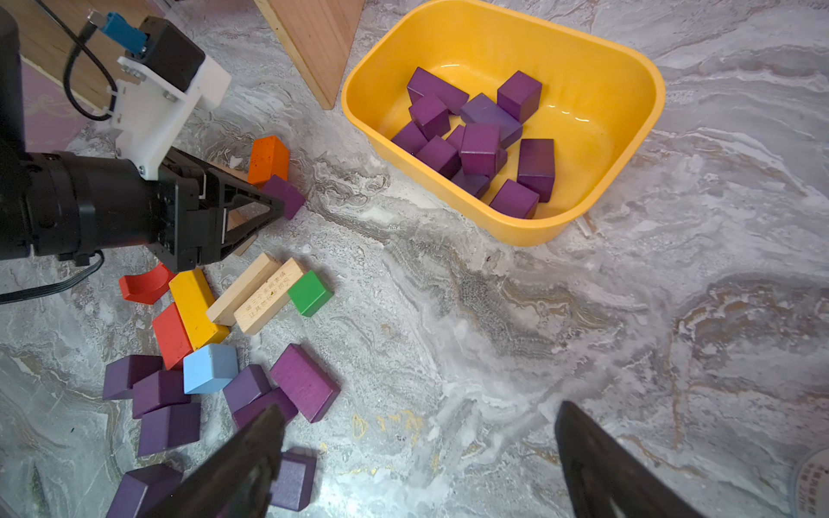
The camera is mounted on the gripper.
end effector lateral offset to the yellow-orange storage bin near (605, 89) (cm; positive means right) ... 16
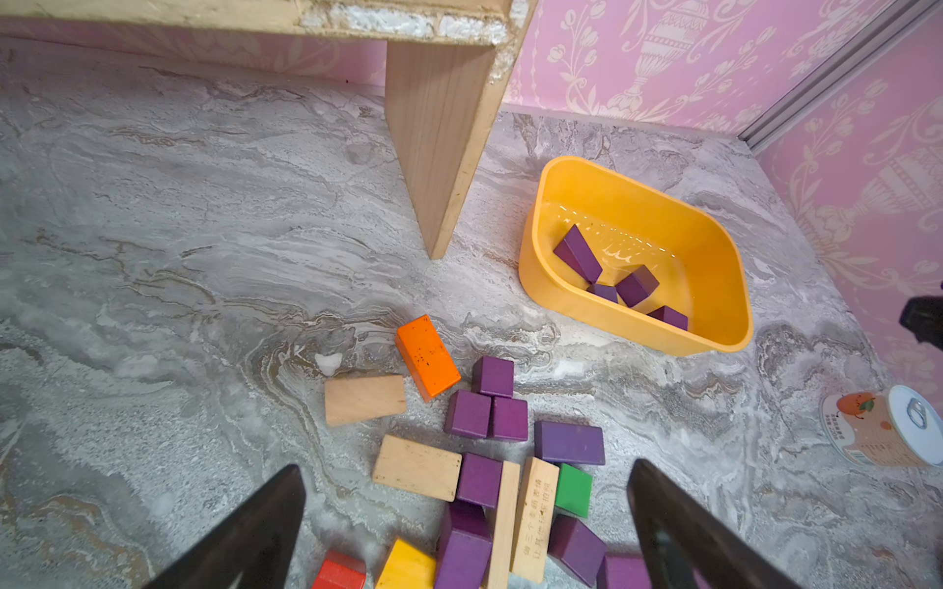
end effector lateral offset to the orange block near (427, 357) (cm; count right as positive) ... -3
